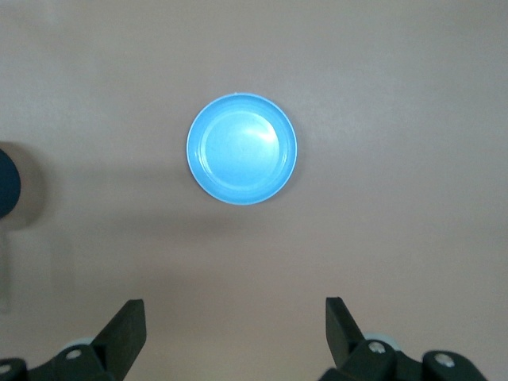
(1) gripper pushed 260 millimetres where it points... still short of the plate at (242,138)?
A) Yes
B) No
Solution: A)
